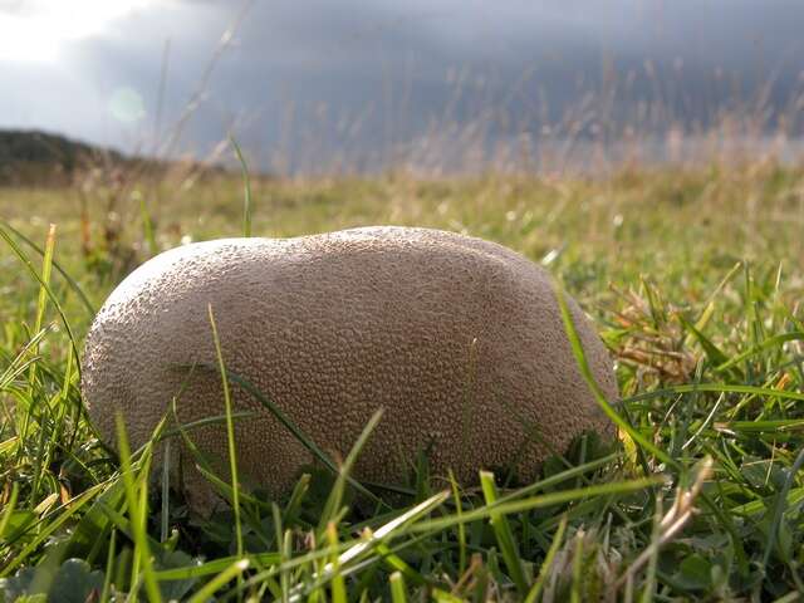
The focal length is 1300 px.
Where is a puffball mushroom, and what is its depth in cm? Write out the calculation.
Location: (349, 352)
Edge pixels: (89, 341), (609, 367)
Size in pixels = sqrt((609 - 89)^2 + (367 - 341)^2) = 521 px
Physical size: about 14.8 cm
Depth = focal length * physical size / size in pixels = 1300 * 14.8 / 521 = 36.9 cm
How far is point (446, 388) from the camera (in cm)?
37.0
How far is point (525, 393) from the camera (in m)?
0.376
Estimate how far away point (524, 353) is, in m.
0.378
